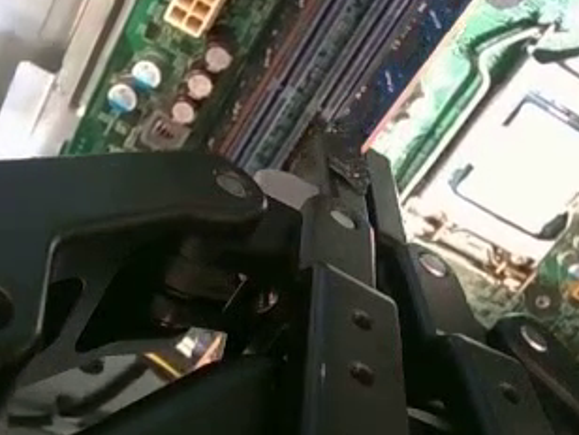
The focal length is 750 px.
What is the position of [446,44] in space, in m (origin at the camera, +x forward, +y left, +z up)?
(0.181, -0.039, 0.043)

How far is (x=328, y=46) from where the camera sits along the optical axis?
19.0cm

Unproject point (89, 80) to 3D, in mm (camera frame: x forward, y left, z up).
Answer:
(216, 58, 40)

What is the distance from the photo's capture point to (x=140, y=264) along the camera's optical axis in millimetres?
104

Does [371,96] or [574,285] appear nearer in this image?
[371,96]

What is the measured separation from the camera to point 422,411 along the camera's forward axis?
9.5cm

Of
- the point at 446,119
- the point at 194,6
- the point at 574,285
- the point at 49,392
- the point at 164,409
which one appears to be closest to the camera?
the point at 164,409

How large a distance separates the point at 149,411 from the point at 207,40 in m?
0.133

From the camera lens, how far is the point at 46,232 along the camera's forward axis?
0.270 feet

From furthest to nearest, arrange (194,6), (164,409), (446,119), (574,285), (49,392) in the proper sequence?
(49,392)
(574,285)
(446,119)
(194,6)
(164,409)

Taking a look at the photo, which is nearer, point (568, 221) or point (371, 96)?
point (371, 96)

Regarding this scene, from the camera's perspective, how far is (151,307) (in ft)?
0.349

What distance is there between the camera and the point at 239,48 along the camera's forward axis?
19.2 cm

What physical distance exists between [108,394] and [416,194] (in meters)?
0.143

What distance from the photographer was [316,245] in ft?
0.374

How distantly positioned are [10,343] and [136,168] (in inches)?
1.57

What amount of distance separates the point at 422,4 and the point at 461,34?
14 mm

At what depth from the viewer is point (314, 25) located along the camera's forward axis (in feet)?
0.605

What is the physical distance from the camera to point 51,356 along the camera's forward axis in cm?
9.2

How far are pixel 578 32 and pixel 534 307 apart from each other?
0.095m

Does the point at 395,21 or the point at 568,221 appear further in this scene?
the point at 568,221

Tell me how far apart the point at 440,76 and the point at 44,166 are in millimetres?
135

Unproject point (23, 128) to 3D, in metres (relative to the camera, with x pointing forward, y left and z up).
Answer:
(0.221, 0.078, 0.026)
